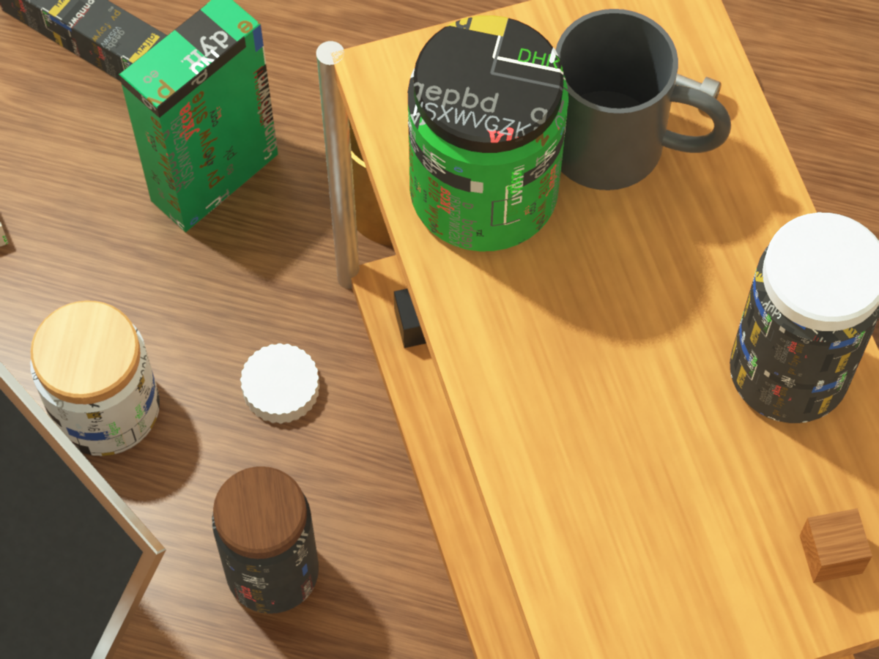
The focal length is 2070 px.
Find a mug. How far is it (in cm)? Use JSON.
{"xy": [625, 77], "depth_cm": 123.7}
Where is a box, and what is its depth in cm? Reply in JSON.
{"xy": [201, 111], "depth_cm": 145.0}
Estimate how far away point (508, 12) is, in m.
1.283
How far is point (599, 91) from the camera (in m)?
1.254
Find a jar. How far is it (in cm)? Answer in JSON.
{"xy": [94, 377], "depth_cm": 139.4}
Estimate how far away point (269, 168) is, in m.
1.583
